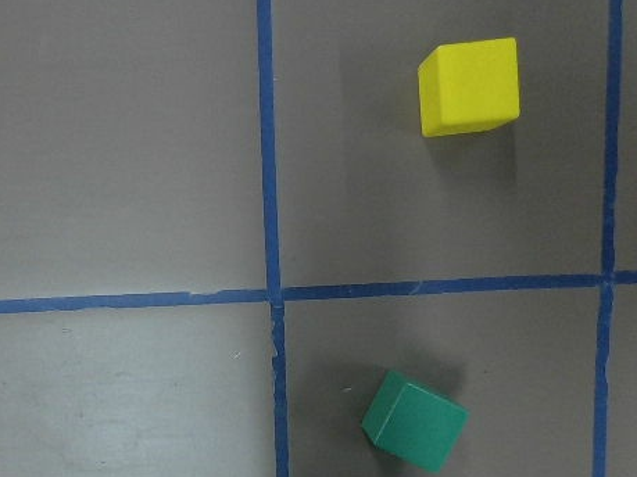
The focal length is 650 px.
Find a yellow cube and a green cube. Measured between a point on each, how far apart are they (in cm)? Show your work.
Yellow cube: at (469, 85), depth ≈ 40.8 cm
Green cube: at (410, 420), depth ≈ 43.8 cm
Gap in the image plane ≈ 21.8 cm
Depth gap = 43.8 - 40.8 = 3.0 cm
Straight-line distance = sqrt(gap in the image plane^2 + depth gap^2) = sqrt(21.8^2 + 3.0^2) = 22.0 cm
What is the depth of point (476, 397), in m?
0.490
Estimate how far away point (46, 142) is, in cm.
46.5
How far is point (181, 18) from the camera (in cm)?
44.9
